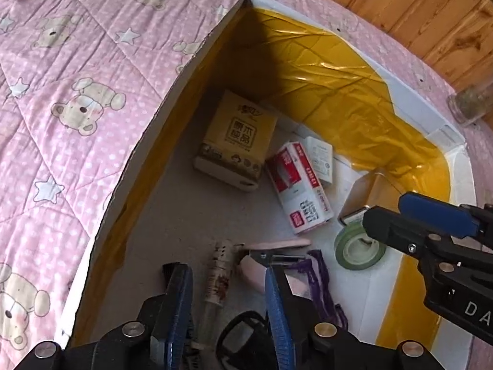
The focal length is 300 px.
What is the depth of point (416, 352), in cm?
6.1
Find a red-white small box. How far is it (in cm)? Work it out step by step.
Pixel: (302, 197)
Endpoints: (280, 149), (316, 225)
Apparent size = sqrt((316 - 280)**2 + (225 - 149)**2) = 84 px
Real size ~ 7.0 cm
Depth = focal length * real size / apparent size = 300 * 7.0 / 84 = 25.0 cm
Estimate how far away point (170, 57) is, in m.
0.279
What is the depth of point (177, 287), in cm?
9.7
